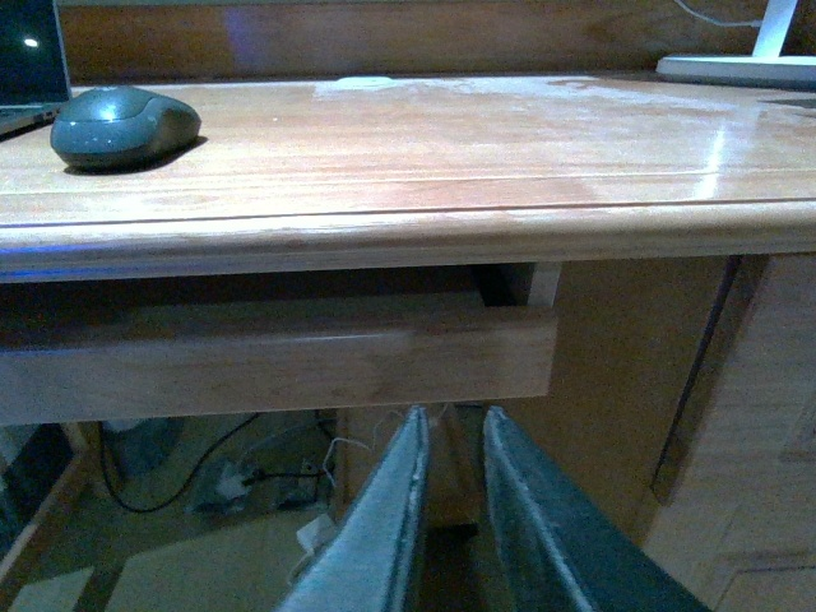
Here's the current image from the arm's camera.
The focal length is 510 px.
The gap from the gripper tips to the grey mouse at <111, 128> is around 26 cm.
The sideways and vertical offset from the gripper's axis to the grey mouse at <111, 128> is 16 cm left and 2 cm up.
